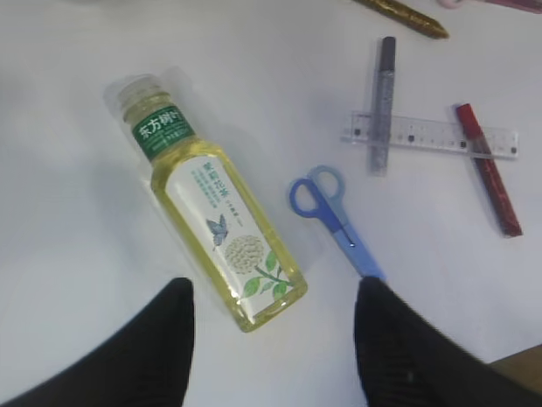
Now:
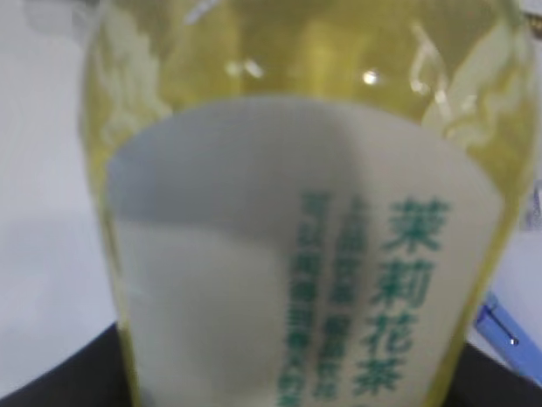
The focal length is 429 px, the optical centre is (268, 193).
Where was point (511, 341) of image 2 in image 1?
[351, 246]
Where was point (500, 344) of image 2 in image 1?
[344, 248]
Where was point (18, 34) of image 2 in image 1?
out of view
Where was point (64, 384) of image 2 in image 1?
on the gripper
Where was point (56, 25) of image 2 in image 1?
out of view
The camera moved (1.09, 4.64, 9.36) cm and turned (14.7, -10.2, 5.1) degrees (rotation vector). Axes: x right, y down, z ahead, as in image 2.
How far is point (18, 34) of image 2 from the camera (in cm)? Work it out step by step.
In image 1: out of view, so can't triangulate
Depth by eye ≈ 33.7 cm
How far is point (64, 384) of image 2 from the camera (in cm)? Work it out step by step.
In image 1: it moves with the camera, so can't triangulate
Depth by eye ≈ 6.9 cm
